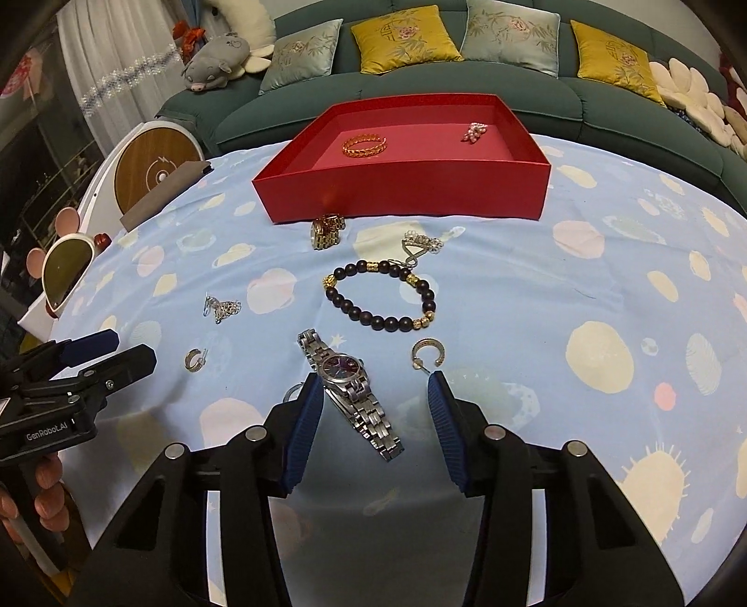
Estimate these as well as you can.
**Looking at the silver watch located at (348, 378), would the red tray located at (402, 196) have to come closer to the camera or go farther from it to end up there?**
Closer.

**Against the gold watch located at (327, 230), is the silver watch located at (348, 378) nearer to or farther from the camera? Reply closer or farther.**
Closer.

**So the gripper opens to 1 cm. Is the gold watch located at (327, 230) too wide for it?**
Yes.

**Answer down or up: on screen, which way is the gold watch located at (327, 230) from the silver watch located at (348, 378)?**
Up.

